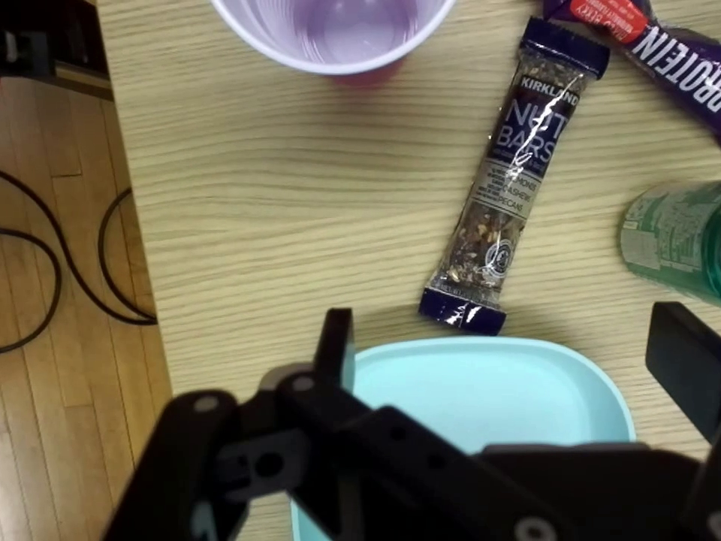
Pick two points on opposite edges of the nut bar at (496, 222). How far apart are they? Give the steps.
True span ≈ 16.7 cm
Edge pixels: (456, 327), (572, 30)
Apparent span = sqrt((572 - 456)^2 + (327 - 30)^2) = 319 px
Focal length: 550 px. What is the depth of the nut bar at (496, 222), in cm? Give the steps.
Distance = focal length * true span / apparent span = 550 * 16.7 / 319 = 28.8 cm
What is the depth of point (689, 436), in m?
0.328
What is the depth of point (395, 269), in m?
0.314
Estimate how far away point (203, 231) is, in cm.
31.0
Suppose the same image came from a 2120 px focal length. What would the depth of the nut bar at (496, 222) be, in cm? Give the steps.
Distance = focal length * true span / apparent span = 2120 * 16.7 / 319 = 111.0 cm
